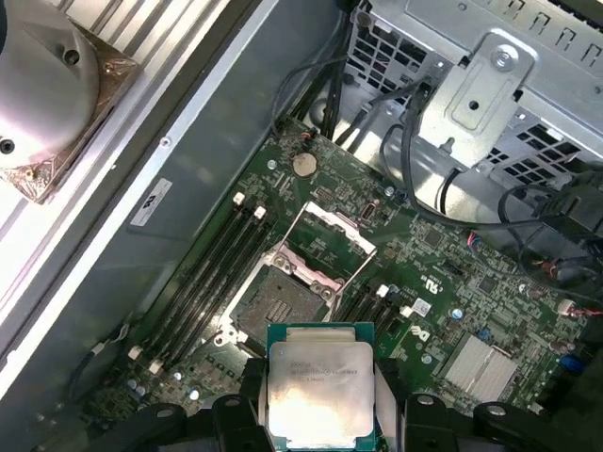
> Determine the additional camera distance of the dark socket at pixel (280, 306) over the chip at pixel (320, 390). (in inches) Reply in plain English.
Approximately 6.0 inches.
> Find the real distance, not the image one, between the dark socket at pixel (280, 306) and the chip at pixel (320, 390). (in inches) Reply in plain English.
Estimated: 6.1 inches.
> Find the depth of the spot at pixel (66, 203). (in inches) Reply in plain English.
That's 13.4 inches.
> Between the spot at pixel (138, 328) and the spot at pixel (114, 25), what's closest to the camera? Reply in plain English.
Pretty sure it's the spot at pixel (138, 328).
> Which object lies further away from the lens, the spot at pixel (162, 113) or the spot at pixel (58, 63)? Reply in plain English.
It would be the spot at pixel (58, 63).
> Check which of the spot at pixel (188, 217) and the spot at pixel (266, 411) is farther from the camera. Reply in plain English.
The spot at pixel (188, 217) is the more distant one.
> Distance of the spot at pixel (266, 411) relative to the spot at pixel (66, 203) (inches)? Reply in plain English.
Best guess: 11.7 inches.
